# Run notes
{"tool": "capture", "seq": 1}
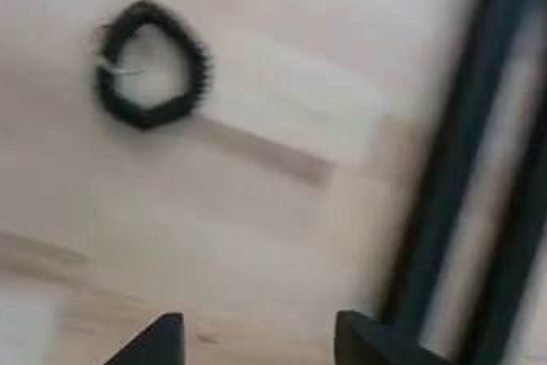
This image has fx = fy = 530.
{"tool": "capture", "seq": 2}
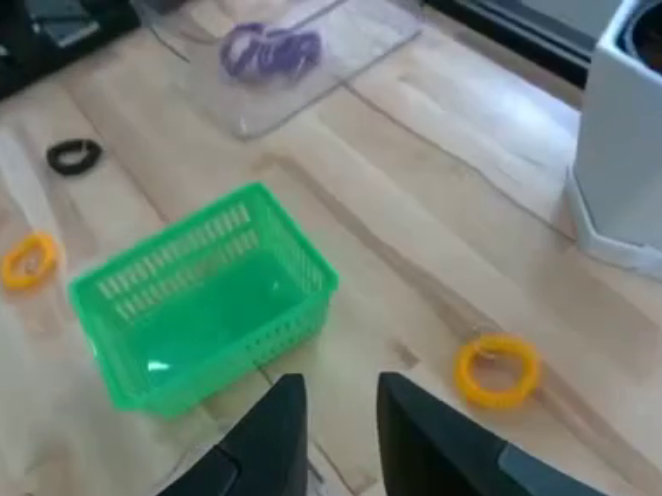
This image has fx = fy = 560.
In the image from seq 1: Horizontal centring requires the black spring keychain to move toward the right.
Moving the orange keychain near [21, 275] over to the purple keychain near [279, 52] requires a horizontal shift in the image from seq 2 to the right.
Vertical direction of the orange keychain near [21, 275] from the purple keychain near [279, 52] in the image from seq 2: down
